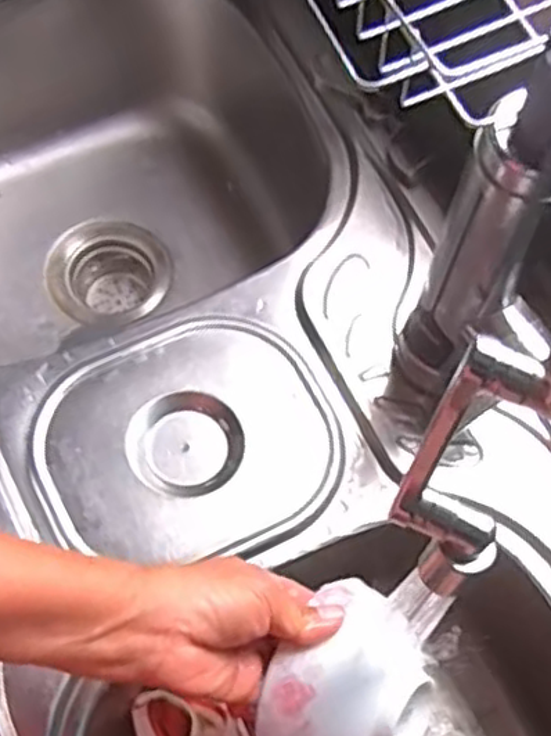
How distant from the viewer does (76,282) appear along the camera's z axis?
2.729ft

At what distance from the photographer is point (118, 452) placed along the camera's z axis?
1.773 ft

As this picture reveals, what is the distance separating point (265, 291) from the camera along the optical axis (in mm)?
608

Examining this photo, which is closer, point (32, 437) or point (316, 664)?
point (316, 664)

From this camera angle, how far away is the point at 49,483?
538 millimetres

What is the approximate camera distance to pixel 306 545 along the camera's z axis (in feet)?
1.731

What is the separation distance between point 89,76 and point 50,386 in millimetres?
465

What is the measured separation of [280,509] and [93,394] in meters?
0.145

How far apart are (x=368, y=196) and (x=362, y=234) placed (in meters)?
0.033

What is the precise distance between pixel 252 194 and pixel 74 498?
397 mm

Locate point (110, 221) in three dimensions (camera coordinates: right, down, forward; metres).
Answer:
(-0.156, -0.132, 0.831)

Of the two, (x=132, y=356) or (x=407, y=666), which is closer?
(x=407, y=666)

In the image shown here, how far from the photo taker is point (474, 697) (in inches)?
24.39

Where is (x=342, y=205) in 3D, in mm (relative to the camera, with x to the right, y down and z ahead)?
(49, -113, 643)

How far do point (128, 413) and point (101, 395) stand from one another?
2.2 centimetres

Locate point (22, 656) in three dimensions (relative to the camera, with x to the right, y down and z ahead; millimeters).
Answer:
(-112, 128, 358)

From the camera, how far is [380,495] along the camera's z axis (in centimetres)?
55.1

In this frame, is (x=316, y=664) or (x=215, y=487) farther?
(x=215, y=487)

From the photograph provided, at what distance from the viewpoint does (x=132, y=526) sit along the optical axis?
518mm

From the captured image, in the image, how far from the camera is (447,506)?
0.322m

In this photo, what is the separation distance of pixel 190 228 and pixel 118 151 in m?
0.101
